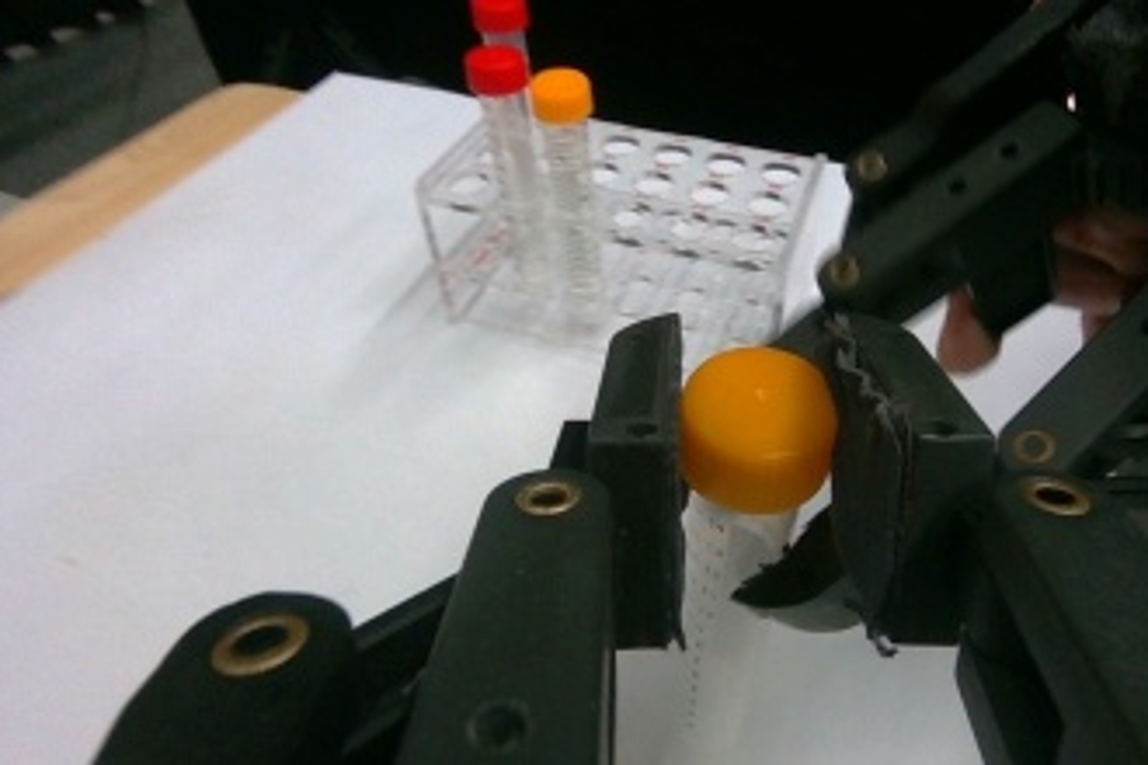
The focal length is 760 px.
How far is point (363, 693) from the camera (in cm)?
6.3
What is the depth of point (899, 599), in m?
0.077
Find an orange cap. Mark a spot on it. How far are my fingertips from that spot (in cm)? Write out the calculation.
Where the fingertips would meet: at (752, 369), depth ≈ 11.2 cm
Orange cap: at (760, 415), depth ≈ 8.5 cm
Forward = object depth - fingertip depth = 8.5 - 11.2 = -2.7 cm
Right of the fingertips ≈ -0.1 cm
Down from the fingertips ≈ 0.5 cm
Straight-line distance = √(forward² + right² + down²) = √((-2.7)² + (-0.1)² + 0.5²) = 2.7 cm
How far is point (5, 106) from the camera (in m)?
1.717
